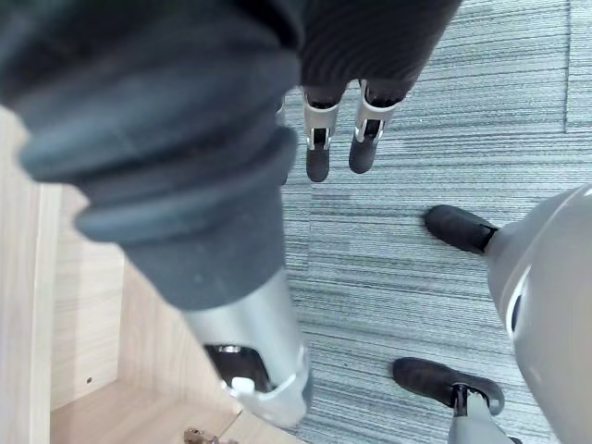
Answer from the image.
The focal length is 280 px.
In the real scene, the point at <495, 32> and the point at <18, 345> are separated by 0.842 m, point to point.
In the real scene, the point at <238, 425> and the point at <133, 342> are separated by 0.326 m, point to point.
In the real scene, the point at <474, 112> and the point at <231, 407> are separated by 0.775 m, point to point.
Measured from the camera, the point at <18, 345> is 0.258 m away.
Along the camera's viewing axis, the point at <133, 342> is 0.690 m out.
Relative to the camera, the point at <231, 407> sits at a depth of 0.607 m.
